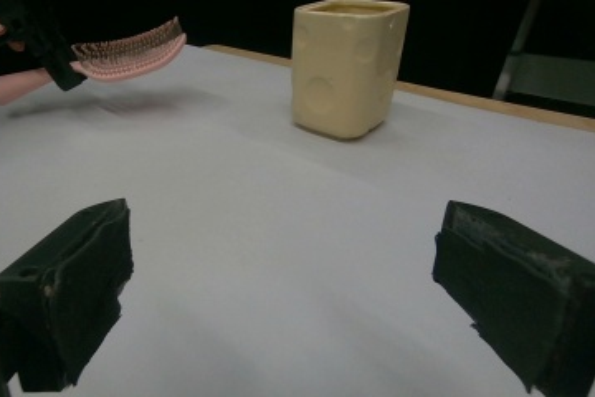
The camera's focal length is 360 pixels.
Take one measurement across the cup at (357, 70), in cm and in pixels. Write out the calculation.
Real span: about 9.6 cm
Opposite edges: (291, 67), (396, 72)
Span in the image = sqrt((396 - 291)^2 + (72 - 67)^2) = 105 px
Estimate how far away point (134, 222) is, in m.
0.254
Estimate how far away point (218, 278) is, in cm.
20.8
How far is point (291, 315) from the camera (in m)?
0.186
